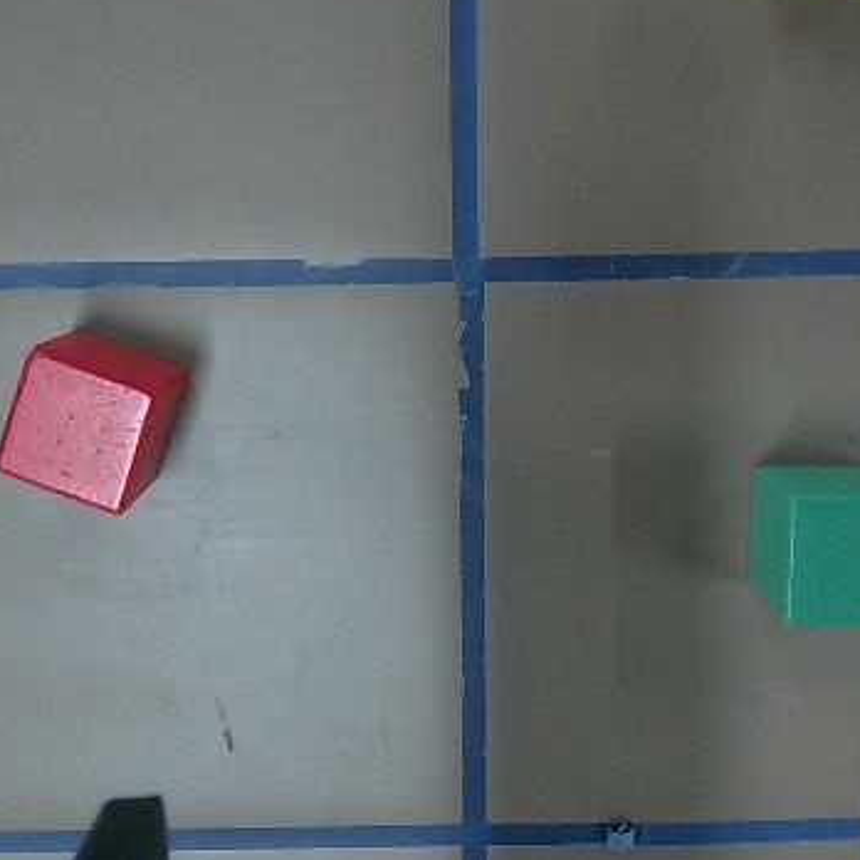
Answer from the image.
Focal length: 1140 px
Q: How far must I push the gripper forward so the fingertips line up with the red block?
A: Along where the gripper points, the separation between its tips and the red block is 24.4 cm.
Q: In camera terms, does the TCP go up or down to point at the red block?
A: In my own camera frame, to point at the red block I have to go up.
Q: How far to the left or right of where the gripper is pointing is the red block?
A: Taken left-right from the claw, the red block is located 12.5 cm to the left.
